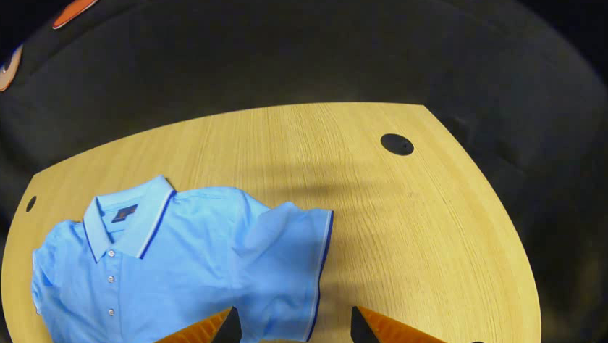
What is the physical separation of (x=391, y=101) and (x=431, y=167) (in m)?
0.194

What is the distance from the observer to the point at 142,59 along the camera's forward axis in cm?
25.4

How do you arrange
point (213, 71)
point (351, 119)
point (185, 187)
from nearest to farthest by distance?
1. point (185, 187)
2. point (213, 71)
3. point (351, 119)

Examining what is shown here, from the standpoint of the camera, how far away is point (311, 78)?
0.366 m

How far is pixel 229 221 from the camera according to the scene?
0.763ft

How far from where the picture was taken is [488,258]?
0.201 meters

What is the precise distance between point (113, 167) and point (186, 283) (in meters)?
0.294

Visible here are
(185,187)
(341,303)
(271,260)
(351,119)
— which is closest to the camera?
(341,303)

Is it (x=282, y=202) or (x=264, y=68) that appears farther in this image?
(x=264, y=68)

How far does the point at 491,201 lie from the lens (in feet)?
0.873

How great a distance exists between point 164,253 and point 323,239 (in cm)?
17.3

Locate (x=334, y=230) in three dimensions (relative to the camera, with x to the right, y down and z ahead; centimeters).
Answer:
(3.2, 6.8, 23.4)

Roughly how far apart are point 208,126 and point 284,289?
32.3 centimetres

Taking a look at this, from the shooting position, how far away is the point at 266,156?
317 millimetres

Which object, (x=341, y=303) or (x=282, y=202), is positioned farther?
(x=282, y=202)

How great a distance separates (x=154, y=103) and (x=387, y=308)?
47.4 centimetres

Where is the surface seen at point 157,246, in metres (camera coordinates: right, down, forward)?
(-0.163, 0.087, 0.209)

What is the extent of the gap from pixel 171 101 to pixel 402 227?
41.3 cm

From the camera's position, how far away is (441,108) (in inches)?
17.24

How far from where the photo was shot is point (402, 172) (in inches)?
11.81

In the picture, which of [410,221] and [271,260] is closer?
[271,260]

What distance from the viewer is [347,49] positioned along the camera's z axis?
1.040 ft

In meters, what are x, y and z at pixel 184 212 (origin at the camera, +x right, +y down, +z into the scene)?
(-0.139, 0.049, 0.243)
